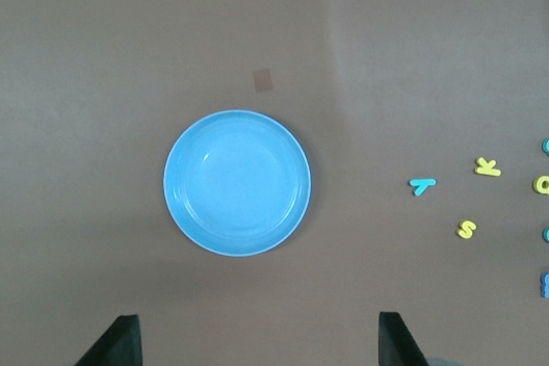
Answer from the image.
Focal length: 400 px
**Question:** Left or right of the claw is the blue plate at 236,172? Use a full sentence.
**Answer:** The blue plate at 236,172 lies to the gripper's left.

**Question:** fingertips to the blue plate at 236,172, forward component along the gripper's axis only? Report lengths in inches. Use a full sentence.
**Answer:** To be level with the blue plate at 236,172, the gripper must still advance 15.8 inches.

